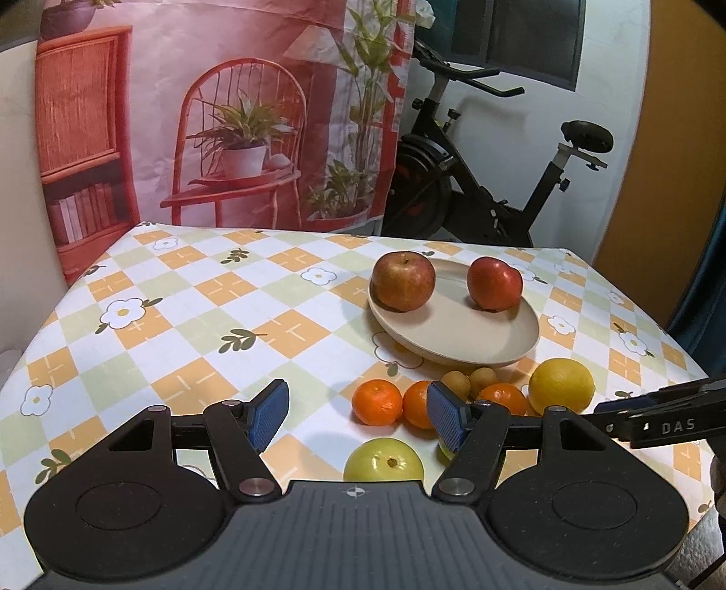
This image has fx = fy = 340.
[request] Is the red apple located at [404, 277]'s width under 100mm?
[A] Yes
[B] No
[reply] [A] Yes
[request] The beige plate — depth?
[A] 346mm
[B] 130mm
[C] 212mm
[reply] [A] 346mm
